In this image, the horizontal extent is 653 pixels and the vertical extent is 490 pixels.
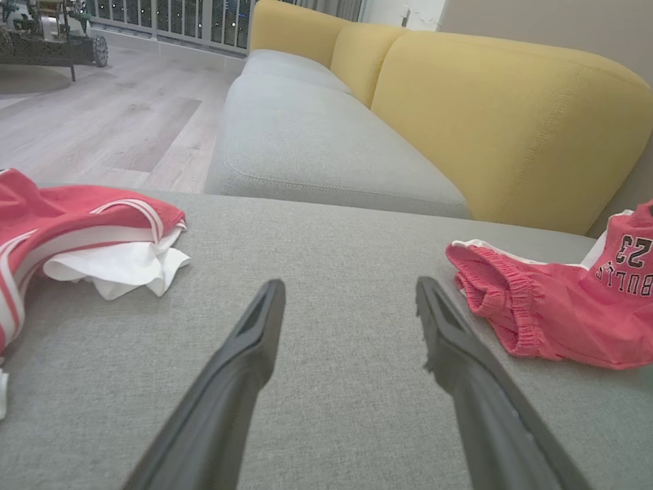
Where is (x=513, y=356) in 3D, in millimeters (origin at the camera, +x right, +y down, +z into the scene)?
(162, 97, 273)

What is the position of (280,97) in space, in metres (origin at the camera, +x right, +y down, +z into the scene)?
(-0.140, -0.456, 1.056)

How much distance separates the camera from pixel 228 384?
0.07 meters

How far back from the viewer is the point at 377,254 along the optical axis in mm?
369

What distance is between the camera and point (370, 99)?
168.4cm

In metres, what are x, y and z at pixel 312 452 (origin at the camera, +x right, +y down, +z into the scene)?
(-0.008, 0.121, 0.188)

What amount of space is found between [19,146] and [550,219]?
1751 millimetres

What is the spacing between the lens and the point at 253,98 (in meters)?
1.01

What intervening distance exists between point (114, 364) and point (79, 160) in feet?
4.44

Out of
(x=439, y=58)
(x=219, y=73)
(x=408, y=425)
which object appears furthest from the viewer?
(x=219, y=73)

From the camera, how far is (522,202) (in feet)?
2.36

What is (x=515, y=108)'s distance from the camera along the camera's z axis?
70.2 cm

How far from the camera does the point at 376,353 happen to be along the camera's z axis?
25.2 cm

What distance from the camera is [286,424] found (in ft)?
0.65

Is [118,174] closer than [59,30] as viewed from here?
Yes

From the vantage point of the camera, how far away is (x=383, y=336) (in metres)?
0.27

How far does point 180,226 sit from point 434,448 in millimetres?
295

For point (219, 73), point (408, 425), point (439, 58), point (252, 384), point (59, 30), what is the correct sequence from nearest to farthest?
point (252, 384) < point (408, 425) < point (439, 58) < point (59, 30) < point (219, 73)

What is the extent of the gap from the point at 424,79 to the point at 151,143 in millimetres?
1189

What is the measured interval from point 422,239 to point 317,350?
0.24m

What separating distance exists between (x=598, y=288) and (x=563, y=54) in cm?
61.7

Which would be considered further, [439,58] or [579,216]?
[439,58]

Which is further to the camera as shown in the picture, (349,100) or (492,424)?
(349,100)
